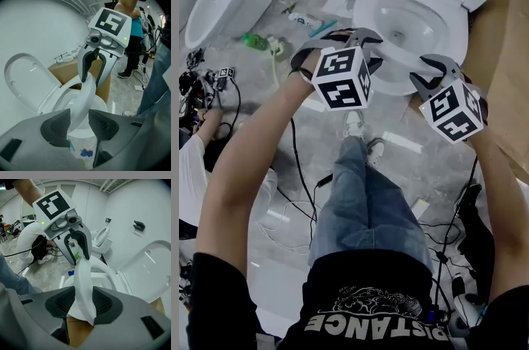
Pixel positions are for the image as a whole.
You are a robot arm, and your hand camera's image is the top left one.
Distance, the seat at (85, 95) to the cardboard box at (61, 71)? About 42.6 cm.
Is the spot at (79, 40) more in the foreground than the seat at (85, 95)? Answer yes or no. No.
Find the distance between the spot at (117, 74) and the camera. About 110.1 cm.
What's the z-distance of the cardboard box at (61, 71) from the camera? About 44.6 cm.
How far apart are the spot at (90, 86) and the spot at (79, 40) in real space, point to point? About 183.4 cm.
